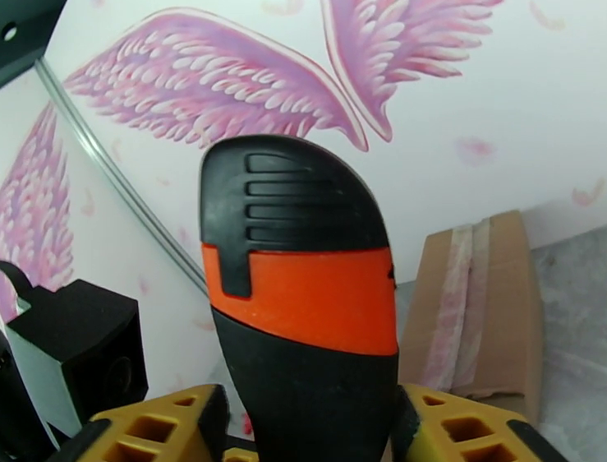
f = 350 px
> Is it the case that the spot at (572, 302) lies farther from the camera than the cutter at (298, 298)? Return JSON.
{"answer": true}
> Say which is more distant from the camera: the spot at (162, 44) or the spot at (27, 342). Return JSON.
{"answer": "spot at (162, 44)"}
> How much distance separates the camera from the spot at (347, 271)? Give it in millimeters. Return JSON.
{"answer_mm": 65}
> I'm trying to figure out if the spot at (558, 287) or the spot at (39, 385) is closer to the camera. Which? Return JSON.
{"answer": "spot at (39, 385)"}
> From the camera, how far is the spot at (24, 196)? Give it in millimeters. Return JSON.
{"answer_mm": 592}
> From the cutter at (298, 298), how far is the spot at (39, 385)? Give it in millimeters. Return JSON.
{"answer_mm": 88}
